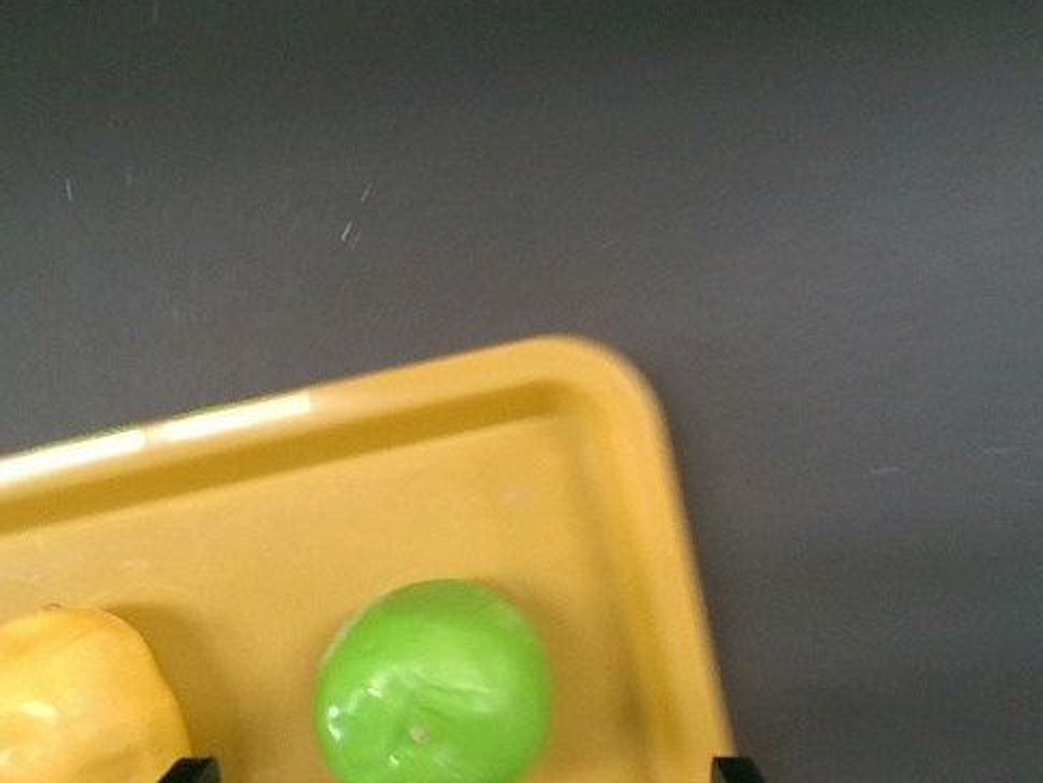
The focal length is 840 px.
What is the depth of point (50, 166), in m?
0.30
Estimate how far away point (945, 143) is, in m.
0.30
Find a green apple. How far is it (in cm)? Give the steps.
Pixel: (437, 704)
Edges: (315, 703), (549, 703)
Apparent size = 549 - 315 = 234 px
Physical size ≈ 6.8 cm
Distance = focal length * physical size / apparent size = 840 * 6.8 / 234 = 24.4 cm
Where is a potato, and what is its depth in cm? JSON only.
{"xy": [65, 732], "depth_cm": 23.7}
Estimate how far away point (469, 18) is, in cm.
29.9
